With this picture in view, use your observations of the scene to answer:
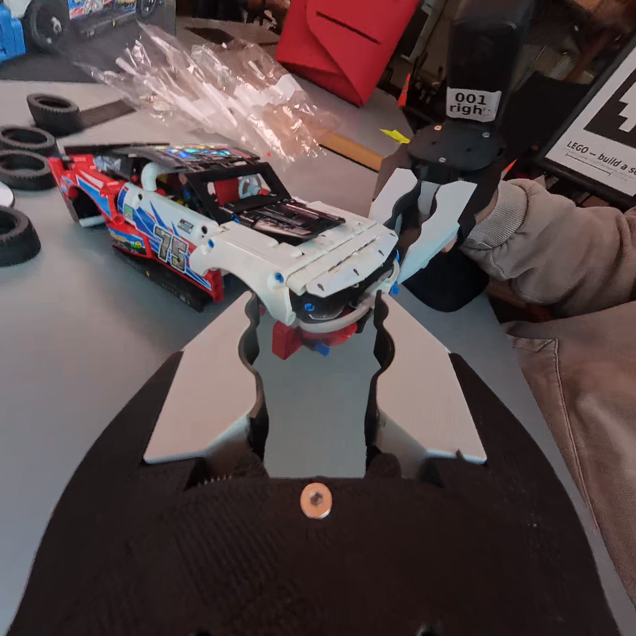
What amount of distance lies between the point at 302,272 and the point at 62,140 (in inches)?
14.19

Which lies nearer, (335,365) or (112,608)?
(112,608)

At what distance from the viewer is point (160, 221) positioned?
17.0cm

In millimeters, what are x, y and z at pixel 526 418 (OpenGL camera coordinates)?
(215, -104, -275)

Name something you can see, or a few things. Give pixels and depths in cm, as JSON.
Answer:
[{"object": "red box", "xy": [344, 44], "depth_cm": 71.5}, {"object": "framed sign", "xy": [602, 137], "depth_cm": 56.6}, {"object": "grey table", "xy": [69, 344], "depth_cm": 17.0}]

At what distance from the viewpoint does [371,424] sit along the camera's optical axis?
204 millimetres

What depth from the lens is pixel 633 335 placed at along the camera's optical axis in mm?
244

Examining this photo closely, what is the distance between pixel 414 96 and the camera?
16.187 feet

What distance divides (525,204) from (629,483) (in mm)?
267

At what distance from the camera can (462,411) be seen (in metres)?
0.072

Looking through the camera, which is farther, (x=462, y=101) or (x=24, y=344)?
(x=462, y=101)

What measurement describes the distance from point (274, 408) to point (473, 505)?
6.07 inches

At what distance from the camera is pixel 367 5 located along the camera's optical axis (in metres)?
0.677

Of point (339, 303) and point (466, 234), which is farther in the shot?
point (466, 234)

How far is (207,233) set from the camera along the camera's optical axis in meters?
0.154

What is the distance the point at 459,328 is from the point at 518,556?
1.069 feet

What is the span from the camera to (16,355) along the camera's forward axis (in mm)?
157

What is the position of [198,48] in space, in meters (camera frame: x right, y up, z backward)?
(-0.196, 0.442, -0.438)
